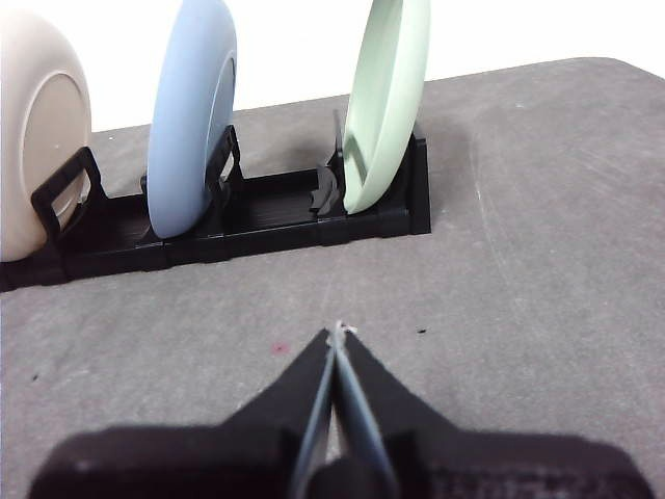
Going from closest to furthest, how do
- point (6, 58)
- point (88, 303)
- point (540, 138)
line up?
point (6, 58) → point (88, 303) → point (540, 138)

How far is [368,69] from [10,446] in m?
0.400

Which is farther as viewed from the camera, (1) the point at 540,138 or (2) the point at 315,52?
(2) the point at 315,52

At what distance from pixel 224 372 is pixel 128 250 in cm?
15.8

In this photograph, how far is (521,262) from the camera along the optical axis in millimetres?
333

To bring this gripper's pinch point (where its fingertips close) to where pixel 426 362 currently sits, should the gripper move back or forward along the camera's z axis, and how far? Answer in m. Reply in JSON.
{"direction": "forward", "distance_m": 0.136}

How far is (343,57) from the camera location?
2.280 feet

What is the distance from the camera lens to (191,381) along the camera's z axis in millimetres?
282

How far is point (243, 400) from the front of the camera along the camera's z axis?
0.265 m

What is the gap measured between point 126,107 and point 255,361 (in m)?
0.584

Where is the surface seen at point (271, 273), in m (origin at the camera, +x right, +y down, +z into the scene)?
(-0.054, 0.020, 0.363)

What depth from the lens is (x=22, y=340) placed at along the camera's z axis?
1.097 feet

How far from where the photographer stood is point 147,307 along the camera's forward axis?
0.348m

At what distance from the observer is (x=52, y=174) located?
15.27 inches

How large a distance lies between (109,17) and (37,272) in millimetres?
437

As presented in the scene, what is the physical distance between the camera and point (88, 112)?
0.439m

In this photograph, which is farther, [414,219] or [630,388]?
[414,219]

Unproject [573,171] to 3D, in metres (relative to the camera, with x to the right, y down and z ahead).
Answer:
(0.212, -0.070, 0.429)

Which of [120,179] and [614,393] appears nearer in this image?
[614,393]

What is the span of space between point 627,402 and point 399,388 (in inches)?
7.69

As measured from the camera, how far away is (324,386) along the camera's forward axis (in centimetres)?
9.8

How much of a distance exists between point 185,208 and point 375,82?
212mm

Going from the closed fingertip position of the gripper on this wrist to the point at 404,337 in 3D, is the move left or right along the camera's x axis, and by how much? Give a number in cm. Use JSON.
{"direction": "right", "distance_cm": 4.0}

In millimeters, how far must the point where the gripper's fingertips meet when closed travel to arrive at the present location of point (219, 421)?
155

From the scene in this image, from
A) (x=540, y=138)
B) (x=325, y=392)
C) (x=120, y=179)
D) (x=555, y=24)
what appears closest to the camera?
(x=325, y=392)

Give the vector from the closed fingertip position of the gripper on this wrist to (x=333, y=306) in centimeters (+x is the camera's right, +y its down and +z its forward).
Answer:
(-0.5, 1.4, 18.8)

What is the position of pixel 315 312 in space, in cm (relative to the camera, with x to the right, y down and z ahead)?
(-1.7, 4.4, 31.9)
